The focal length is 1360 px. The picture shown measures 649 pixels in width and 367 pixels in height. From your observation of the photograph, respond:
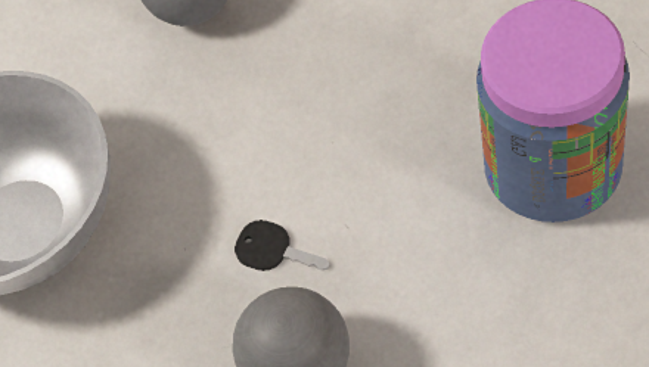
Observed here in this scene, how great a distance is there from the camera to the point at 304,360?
2.055 feet

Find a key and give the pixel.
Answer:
(270, 248)

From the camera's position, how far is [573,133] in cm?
62.4

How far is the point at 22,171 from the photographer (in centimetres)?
75.8

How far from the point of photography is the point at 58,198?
74.6 centimetres

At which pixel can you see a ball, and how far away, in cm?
(291, 345), 62.5 cm

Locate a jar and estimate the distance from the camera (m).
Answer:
(553, 108), 0.610 m

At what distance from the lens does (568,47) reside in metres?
0.62

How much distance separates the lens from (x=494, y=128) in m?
0.64

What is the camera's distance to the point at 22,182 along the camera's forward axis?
75.5cm

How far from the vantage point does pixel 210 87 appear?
77.4 centimetres
